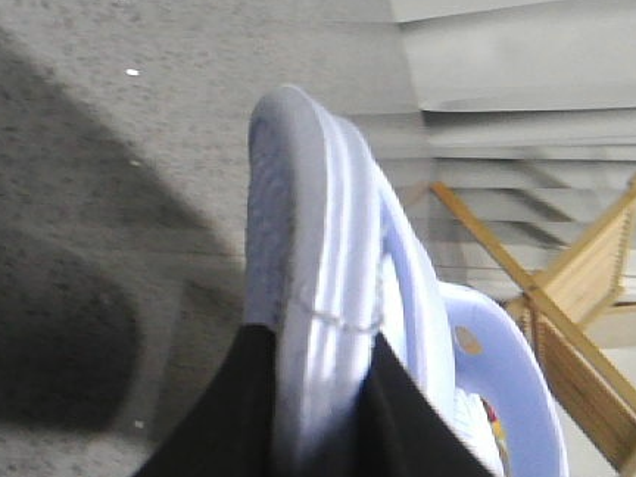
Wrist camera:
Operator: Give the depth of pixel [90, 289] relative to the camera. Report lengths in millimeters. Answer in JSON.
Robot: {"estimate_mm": 257}
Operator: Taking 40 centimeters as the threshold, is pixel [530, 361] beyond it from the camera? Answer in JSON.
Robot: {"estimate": false}
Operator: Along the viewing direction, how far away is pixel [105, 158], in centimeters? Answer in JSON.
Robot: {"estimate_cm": 26.1}
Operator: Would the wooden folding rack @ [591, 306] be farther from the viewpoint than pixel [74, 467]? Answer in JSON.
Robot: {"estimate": true}
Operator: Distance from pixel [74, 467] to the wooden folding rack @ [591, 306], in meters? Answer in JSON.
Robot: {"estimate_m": 1.126}
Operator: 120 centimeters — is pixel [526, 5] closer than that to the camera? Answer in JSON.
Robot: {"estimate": true}
